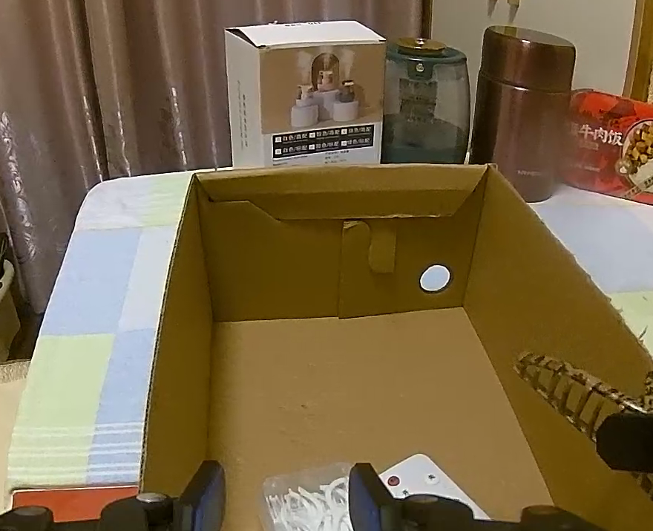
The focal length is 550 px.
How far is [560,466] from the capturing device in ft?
0.950

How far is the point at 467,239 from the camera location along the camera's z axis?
0.414 meters

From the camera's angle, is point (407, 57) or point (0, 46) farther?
point (0, 46)

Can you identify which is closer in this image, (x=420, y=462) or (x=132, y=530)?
(x=132, y=530)

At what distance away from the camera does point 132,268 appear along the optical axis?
1.615 feet

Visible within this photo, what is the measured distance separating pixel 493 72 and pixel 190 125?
100.9cm

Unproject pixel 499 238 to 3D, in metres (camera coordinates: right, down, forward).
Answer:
(0.120, -0.021, 0.375)

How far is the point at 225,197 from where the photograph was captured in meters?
0.372

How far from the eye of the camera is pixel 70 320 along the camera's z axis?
42.7cm

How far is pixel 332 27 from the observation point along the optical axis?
53.9cm

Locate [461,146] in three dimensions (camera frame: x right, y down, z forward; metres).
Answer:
(0.156, -0.139, 0.620)

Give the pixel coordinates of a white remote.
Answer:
(426,481)

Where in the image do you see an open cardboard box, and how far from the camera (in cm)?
[548, 255], 30.6 cm

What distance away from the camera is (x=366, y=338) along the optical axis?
1.367 ft

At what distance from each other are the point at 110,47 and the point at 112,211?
0.828m

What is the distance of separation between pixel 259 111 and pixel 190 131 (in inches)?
38.65

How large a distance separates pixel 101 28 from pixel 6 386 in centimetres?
89.1

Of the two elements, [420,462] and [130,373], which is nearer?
[420,462]

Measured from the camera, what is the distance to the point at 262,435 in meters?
0.337
